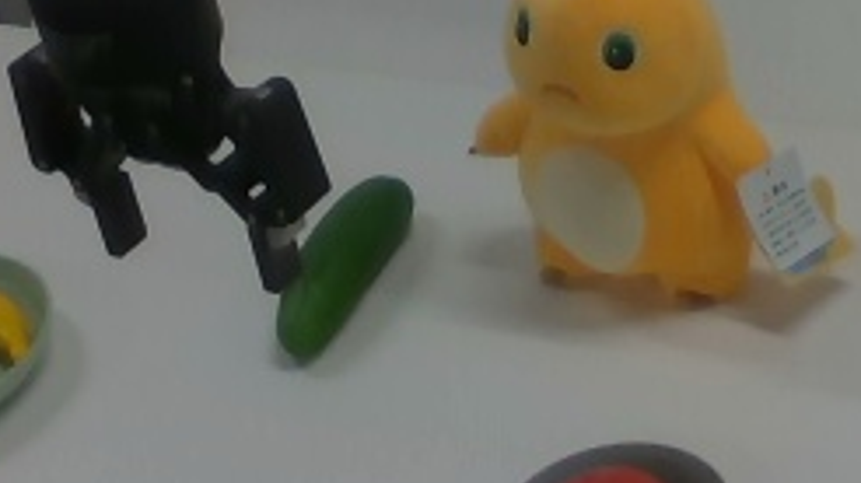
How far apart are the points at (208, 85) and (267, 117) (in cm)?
3.2
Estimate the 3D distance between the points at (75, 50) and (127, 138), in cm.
6.8
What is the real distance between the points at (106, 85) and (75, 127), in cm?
10.7
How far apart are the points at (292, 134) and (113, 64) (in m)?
0.080
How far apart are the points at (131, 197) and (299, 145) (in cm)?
12.6
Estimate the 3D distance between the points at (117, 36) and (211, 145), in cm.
7.2
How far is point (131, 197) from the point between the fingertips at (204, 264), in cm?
5.0
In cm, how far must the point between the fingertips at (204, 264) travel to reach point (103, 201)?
5.4
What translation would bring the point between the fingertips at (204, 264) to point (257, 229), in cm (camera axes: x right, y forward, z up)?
3.4, -4.9, 1.6
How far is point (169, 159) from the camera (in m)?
0.933
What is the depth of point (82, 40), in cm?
87.5
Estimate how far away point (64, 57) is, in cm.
88.6
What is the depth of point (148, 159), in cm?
94.0
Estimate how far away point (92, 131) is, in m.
0.938
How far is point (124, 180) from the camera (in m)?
0.989
